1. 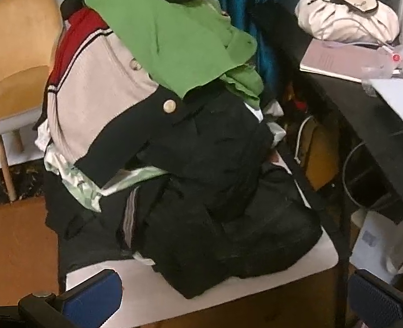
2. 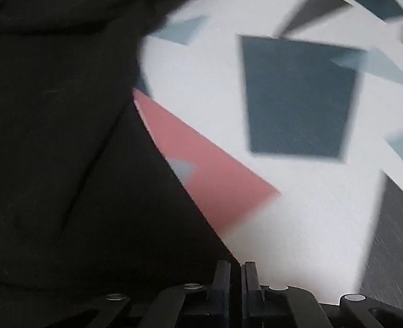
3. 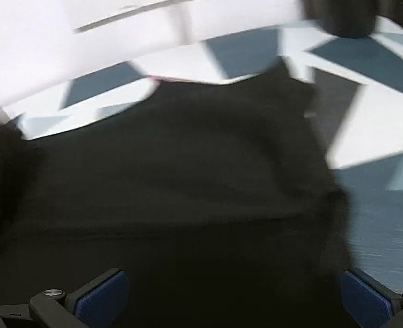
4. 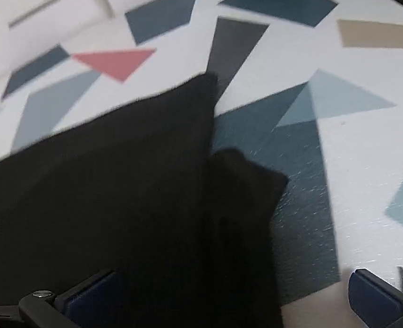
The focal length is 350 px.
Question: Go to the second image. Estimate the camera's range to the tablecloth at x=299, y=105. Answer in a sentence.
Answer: The z-distance from the camera to the tablecloth at x=299, y=105 is 258 millimetres.

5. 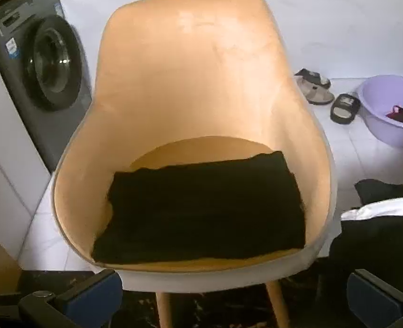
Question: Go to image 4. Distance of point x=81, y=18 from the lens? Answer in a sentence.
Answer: Point x=81, y=18 appears at a camera distance of 433 millimetres.

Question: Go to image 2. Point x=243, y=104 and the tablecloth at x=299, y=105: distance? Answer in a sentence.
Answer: The vector from point x=243, y=104 to the tablecloth at x=299, y=105 has a length of 43 millimetres.

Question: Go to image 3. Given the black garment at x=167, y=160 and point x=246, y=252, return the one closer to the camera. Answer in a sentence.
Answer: Of the black garment at x=167, y=160 and point x=246, y=252, the shallower in depth is point x=246, y=252.

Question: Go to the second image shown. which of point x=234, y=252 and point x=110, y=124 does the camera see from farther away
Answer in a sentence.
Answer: Between point x=234, y=252 and point x=110, y=124, the more distant from the lens is point x=110, y=124.

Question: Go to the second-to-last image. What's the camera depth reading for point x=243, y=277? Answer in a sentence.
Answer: Seen from the camera, point x=243, y=277 lies at a depth of 144 millimetres.

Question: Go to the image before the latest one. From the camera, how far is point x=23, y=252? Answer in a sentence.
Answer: The camera is separated from point x=23, y=252 by 193 millimetres.

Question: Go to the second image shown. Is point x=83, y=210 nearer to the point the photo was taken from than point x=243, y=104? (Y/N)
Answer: Y.

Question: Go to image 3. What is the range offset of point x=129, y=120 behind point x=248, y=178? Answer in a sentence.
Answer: The additional distance from the camera to point x=129, y=120, beyond point x=248, y=178, is 80 millimetres.

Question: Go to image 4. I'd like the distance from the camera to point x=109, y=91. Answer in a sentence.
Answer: From the look of it, point x=109, y=91 is 312 millimetres from the camera.

